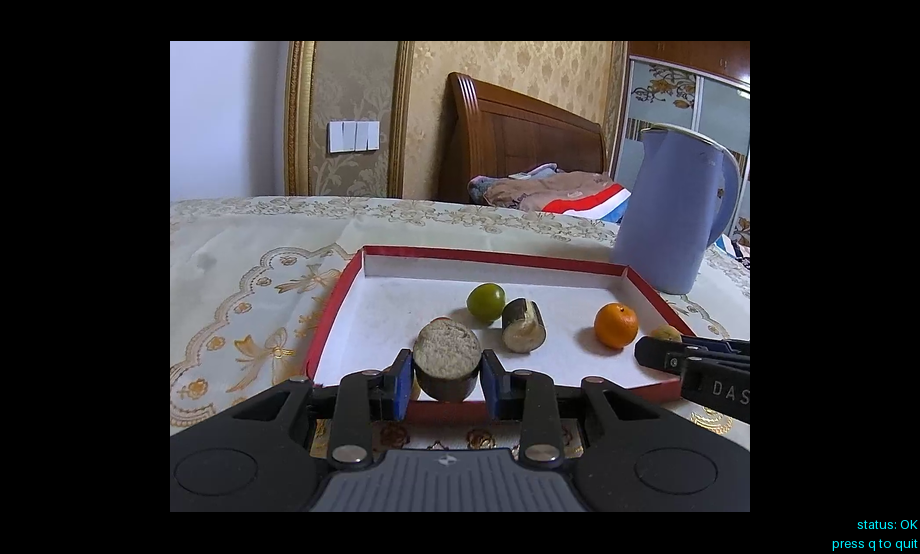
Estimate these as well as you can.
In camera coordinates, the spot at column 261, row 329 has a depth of 9.6 in.
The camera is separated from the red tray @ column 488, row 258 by 13.8 in.
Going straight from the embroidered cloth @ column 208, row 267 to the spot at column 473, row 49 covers 51.1 in.
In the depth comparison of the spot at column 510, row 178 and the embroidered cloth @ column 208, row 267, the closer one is the embroidered cloth @ column 208, row 267.
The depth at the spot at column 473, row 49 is 44.7 in.
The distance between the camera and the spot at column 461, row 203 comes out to 48.5 in.
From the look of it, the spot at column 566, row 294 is 14.1 in from the camera.
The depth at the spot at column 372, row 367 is 9.0 in.
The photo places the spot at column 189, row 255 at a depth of 12.9 in.
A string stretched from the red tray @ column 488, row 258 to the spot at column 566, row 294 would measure 3.9 in.
